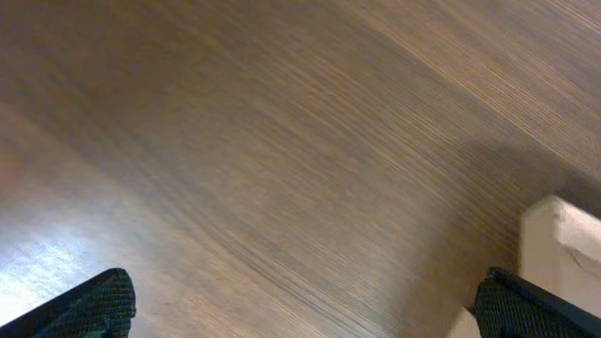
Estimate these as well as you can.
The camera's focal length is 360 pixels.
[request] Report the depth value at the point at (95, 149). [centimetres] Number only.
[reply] 37.5
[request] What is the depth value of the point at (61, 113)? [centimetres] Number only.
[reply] 37.7
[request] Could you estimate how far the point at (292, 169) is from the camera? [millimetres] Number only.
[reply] 360
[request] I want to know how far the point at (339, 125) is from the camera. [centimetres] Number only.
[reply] 35.5
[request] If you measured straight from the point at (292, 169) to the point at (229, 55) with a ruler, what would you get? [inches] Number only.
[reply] 5.2
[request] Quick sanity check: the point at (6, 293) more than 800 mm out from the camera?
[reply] No.
